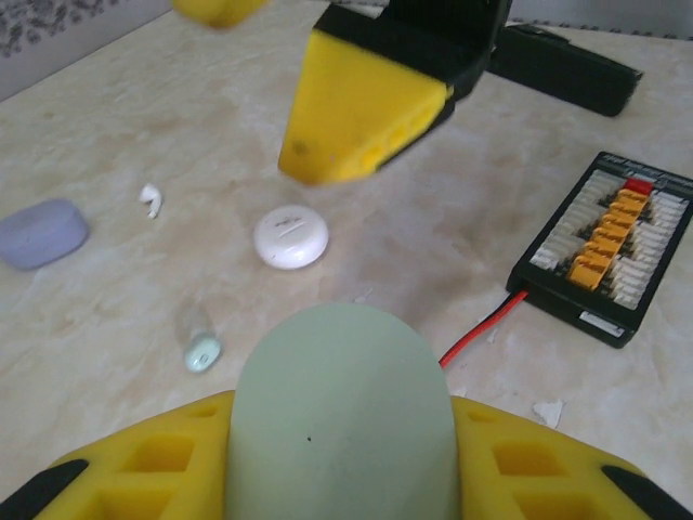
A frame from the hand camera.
Width across the white case at <290, 235>, please. I need it in metres. A rough figure will do. Reply in plain English.
Just about 0.05 m.

Where along the depth axis is the pale green charging case at <337, 421>, counting from the camera? I need it in metres. A rough figure will do. Reply in plain English.
Somewhere near 0.07 m.

What's the range from the camera to the white earbud at <151, 198>? I need it in metres. A rough figure will do. Reply in plain English.
That's 0.33 m.

The lavender case at <42, 231> or the black charging board at <606, 254>, farther from camera? Reply in plain English.
It would be the lavender case.

